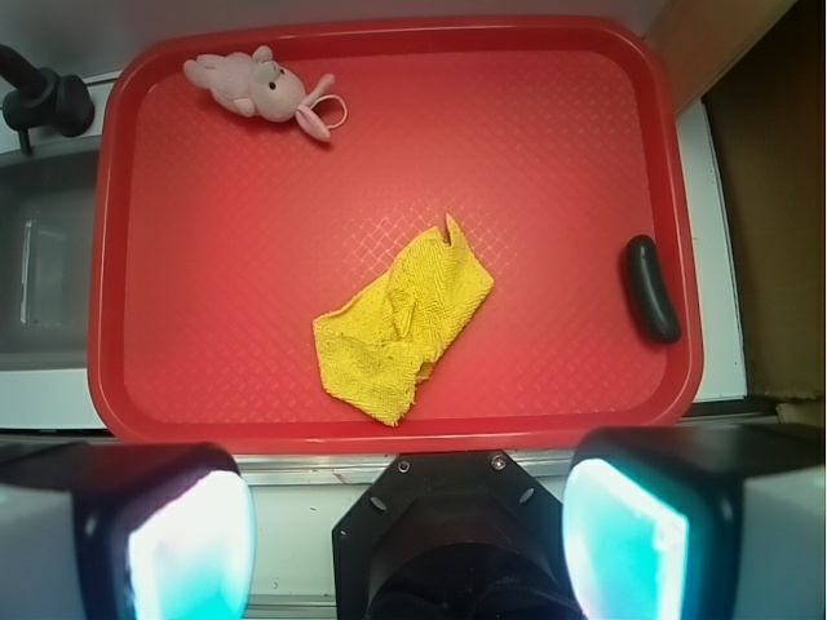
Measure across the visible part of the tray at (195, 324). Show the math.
Physical span ≈ 40.7 cm
Edge pixels: (95, 244), (688, 228)
Span in pixels = √((688 - 95)² + (244 - 228)²) = 593 px
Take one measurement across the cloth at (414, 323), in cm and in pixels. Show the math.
Physical span ≈ 13.1 cm
Edge pixels: (329, 394), (484, 266)
Span in pixels = √((484 - 329)² + (394 - 266)²) = 201 px
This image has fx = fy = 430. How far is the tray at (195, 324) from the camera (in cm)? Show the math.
Depth = focal length × physical span / span in pixels = 430 × 40.7 / 593 = 29.5 cm
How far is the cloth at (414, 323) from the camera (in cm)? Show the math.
Depth = focal length × physical span / span in pixels = 430 × 13.1 / 201 = 28.0 cm
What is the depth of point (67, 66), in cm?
31.5
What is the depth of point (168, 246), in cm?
30.0
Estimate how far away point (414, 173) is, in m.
0.299
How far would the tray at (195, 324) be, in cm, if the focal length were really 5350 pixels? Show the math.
Depth = focal length × physical span / span in pixels = 5350 × 40.7 / 593 = 367.2 cm
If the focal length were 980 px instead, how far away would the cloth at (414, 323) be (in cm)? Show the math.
Depth = focal length × physical span / span in pixels = 980 × 13.1 / 201 = 63.9 cm
